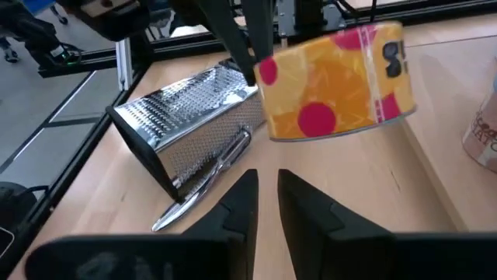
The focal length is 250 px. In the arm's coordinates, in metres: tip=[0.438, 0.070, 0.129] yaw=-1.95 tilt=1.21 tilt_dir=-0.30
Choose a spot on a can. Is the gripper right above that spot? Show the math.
Can: at (337, 82)
Spot straight below the gripper: below the picture
Error right in the picture ≈ 0.027 m
Error up in the picture ≈ 0.007 m
Picture right, in the arm's axes = (cos(yaw), sin(yaw)) = (cos(-1.95), sin(-1.95)) = (-0.370, -0.929)
Picture up, in the arm's axes = (-sin(yaw), cos(yaw)) = (0.929, -0.370)
Move = error right × picture right + error up × picture up = 0.027 × (-0.370, -0.929) + 0.007 × (0.929, -0.370) = (-0.003, -0.028) m
Target = tip + move = (0.438, 0.070) + (-0.003, -0.028) = (0.435, 0.042) m
Length of the move = √((-0.003)² + (-0.028)²) = 0.028 m
Lined up (within 0.02 m)? 0.028 ≥ 0.02, so no
